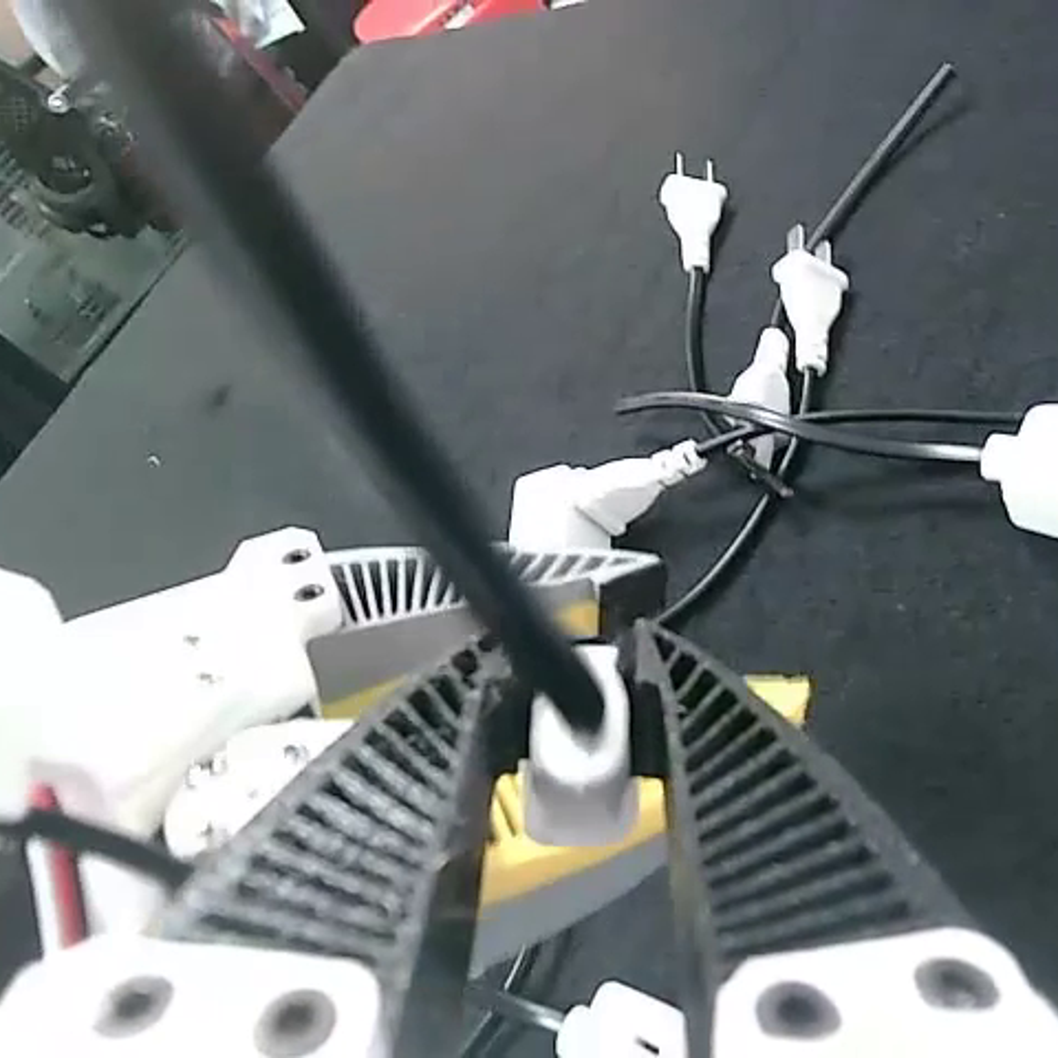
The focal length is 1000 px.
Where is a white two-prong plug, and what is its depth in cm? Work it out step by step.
Position in the image: (574, 763)
Endpoints: (528, 750), (631, 741)
Apparent size = sqrt((631 - 528)^2 + (750 - 741)^2) = 103 px
True size: about 1.2 cm
Distance = focal length * true size / apparent size = 1000 * 1.2 / 103 = 11.7 cm
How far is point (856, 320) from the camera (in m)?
0.318
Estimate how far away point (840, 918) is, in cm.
8.3
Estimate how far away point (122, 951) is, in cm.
7.6
